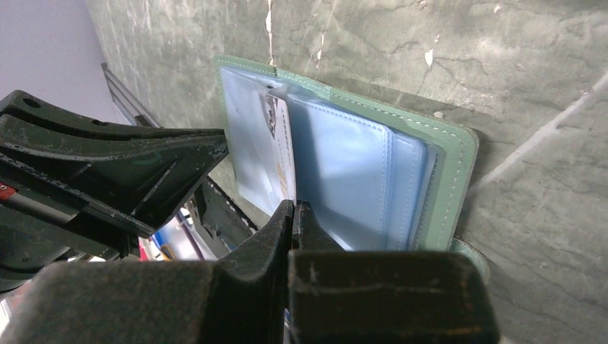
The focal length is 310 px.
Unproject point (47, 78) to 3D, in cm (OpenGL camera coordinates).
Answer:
(-43.7, 15.4, -51.3)

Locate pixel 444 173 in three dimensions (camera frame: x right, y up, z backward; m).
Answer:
(0.043, -0.001, -0.100)

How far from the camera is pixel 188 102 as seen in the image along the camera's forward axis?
27.7cm

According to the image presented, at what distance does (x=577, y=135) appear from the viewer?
72mm

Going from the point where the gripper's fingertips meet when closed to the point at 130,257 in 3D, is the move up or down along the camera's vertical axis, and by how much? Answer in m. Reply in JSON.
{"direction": "down", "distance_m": 0.035}

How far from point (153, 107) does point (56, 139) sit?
237 mm

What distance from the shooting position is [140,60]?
0.354 m

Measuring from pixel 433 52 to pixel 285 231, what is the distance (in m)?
0.073

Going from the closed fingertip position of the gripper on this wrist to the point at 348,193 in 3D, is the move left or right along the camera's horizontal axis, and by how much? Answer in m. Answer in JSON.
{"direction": "right", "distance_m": 0.022}

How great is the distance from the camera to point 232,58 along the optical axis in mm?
185

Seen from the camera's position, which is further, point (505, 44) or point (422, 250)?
point (422, 250)

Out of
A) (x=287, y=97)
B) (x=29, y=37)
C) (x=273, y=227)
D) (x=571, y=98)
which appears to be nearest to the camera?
(x=571, y=98)

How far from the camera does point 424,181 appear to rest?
0.104m

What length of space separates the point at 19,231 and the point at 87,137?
6.0cm

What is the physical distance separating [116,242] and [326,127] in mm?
153

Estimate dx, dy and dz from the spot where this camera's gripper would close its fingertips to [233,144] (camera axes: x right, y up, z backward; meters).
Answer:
(-0.046, 0.037, -0.063)

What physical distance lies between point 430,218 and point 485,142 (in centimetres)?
3.3

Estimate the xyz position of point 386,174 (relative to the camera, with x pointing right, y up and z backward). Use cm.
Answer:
(2.8, -0.1, -11.4)

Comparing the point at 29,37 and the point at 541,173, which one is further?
the point at 29,37

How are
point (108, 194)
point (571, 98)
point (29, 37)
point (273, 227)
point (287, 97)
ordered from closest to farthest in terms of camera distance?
point (571, 98)
point (273, 227)
point (287, 97)
point (108, 194)
point (29, 37)

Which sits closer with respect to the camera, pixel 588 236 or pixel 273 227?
pixel 588 236

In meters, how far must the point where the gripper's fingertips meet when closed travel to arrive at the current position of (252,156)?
0.060

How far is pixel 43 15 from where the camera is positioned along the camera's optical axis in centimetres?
46.7

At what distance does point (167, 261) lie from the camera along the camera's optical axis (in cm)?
3.5

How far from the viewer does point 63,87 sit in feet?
1.752

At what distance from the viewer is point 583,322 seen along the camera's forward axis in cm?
8.6
